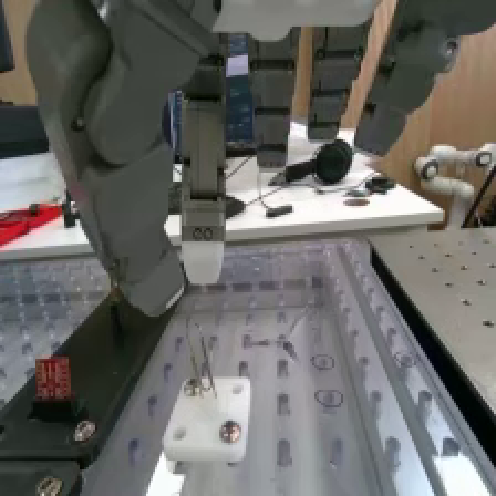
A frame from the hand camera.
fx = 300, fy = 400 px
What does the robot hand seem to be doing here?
It seems to be reaching toward the thin metal wire piece standing on the white block.
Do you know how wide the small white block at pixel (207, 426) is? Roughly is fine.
About 4 centimetres
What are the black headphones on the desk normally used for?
They are normally used for listening to audio.
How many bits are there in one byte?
Eight bits
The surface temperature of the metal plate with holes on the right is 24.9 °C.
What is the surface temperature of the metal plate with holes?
The metal plate's surface temperature is 24.9 °C.
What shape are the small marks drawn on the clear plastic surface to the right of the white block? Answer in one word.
Oval
